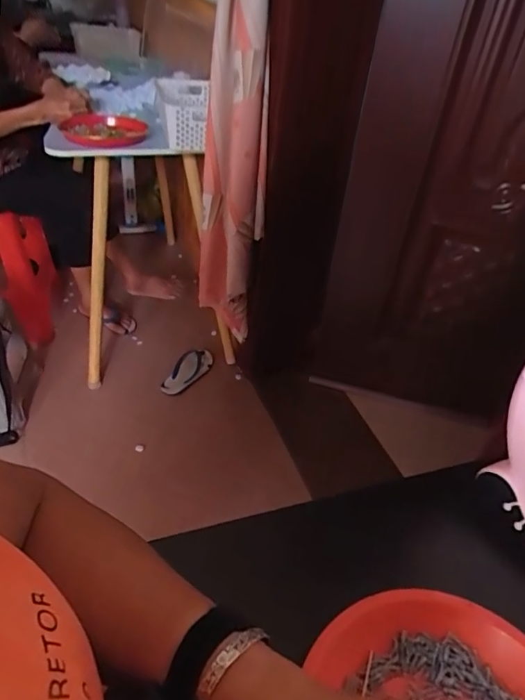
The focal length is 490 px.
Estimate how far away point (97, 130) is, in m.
1.22
